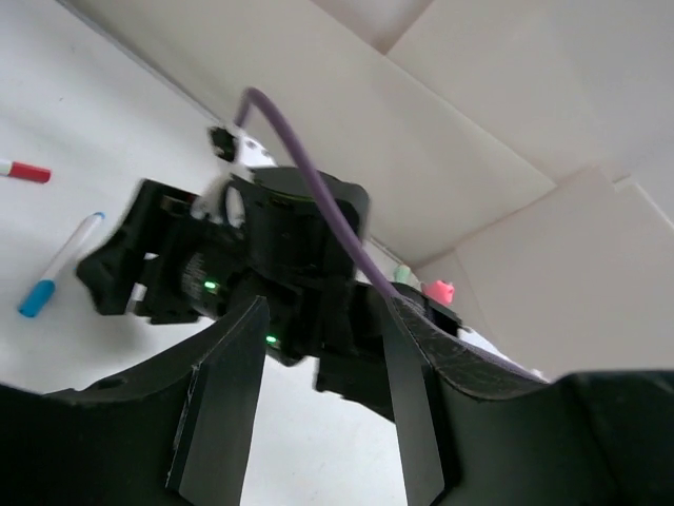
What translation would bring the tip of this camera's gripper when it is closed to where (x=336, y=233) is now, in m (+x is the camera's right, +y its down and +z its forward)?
(0.004, -0.030, 0.067)

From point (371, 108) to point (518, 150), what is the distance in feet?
1.093

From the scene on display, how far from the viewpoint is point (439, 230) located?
1023 mm

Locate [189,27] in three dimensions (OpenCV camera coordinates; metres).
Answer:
(-0.213, -0.325, 0.575)

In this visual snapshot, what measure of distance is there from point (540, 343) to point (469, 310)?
0.591 feet

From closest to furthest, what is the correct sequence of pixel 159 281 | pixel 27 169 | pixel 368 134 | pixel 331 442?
pixel 159 281 → pixel 27 169 → pixel 331 442 → pixel 368 134

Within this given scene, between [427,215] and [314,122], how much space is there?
37.6 centimetres

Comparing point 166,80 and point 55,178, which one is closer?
point 55,178

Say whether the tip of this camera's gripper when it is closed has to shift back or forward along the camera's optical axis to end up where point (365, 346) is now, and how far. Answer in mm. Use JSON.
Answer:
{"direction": "forward", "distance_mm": 86}

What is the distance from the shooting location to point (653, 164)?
35.43 inches

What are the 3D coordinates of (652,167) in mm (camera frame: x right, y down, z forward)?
(695, -204, 907)

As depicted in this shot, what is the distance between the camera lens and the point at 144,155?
48.2 centimetres

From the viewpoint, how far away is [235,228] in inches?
11.91

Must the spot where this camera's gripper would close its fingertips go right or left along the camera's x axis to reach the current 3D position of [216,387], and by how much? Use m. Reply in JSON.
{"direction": "left", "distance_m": 0.021}

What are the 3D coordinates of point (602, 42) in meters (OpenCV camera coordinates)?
(0.422, -0.347, 0.654)

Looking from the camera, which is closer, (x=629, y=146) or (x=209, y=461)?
(x=209, y=461)

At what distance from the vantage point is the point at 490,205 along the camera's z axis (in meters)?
0.959

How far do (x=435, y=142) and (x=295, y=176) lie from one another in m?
0.623

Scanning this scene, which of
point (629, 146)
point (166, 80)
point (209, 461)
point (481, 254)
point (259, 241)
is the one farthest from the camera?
point (481, 254)

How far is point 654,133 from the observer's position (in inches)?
32.35

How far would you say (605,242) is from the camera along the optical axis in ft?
2.735

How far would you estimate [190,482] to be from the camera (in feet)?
0.246

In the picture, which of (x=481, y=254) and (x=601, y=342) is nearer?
(x=601, y=342)

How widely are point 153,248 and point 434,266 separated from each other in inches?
35.31

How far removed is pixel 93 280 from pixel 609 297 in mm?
864

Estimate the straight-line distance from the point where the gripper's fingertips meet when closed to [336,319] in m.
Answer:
0.094

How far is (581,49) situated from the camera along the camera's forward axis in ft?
2.163
